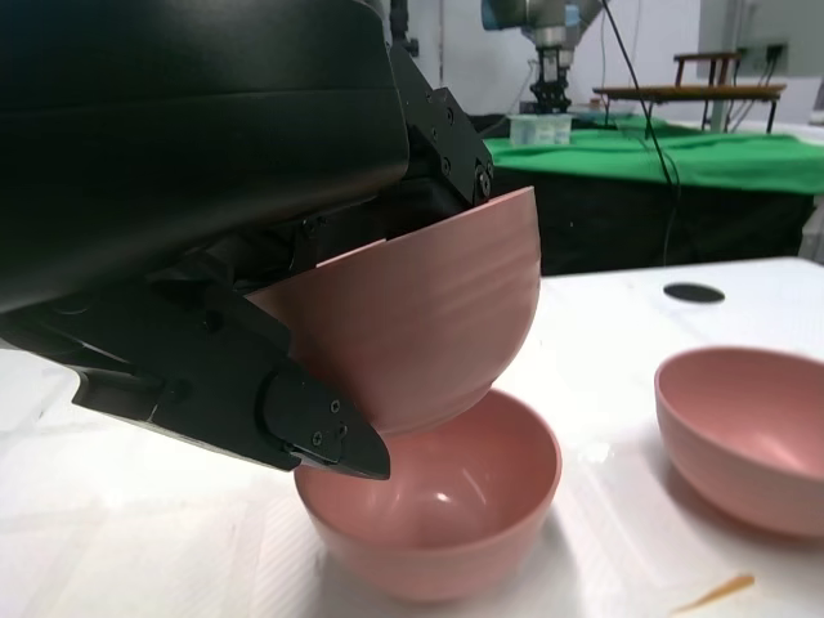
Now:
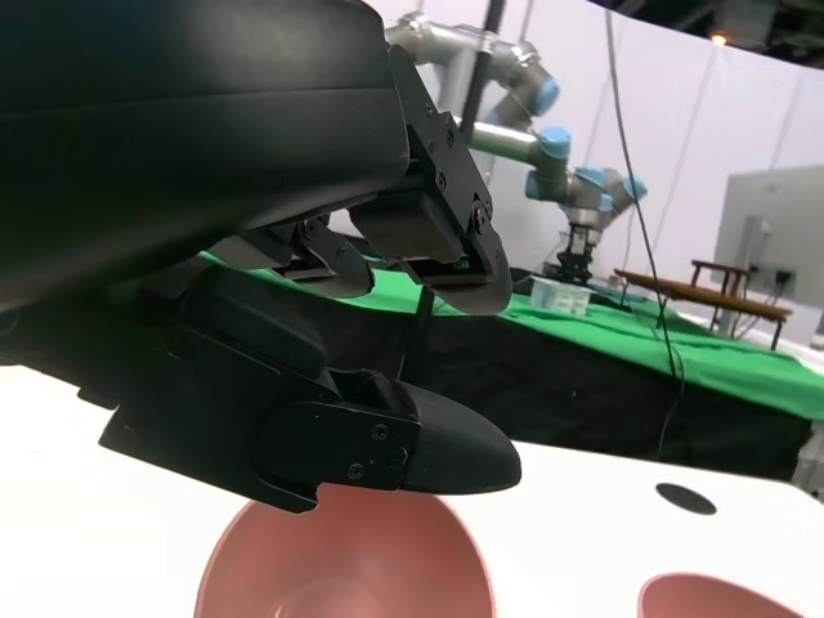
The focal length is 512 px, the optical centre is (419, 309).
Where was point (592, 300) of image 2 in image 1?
[575, 126]
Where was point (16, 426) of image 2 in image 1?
[39, 379]
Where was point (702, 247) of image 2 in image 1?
[684, 38]
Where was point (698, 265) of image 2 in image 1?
[681, 60]
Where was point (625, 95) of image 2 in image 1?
out of view
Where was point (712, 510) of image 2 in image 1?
[721, 298]
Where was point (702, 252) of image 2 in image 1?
[684, 44]
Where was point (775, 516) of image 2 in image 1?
[782, 289]
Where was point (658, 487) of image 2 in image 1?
[666, 289]
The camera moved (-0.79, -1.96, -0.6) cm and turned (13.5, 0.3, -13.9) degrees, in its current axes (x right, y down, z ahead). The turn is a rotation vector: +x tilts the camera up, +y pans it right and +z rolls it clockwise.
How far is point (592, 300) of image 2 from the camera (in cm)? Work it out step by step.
Same point in image 1: (575, 126)
Lens distortion: small
Without the rotation = (575, 126) rotated by (-13.5, -0.3, 13.9) degrees = (589, 292)
Shift in y = 292 - 300 = -8 px, too small to triangulate
Depth ≈ 123.1 cm
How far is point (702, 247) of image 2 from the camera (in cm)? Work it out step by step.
Same point in image 1: (684, 38)
Lens distortion: small
Without the rotation = (684, 38) rotated by (-13.5, -0.3, 13.9) degrees = (700, 240)
Shift in y = 240 - 247 = -7 px, too small to triangulate
Depth ≈ 215.5 cm
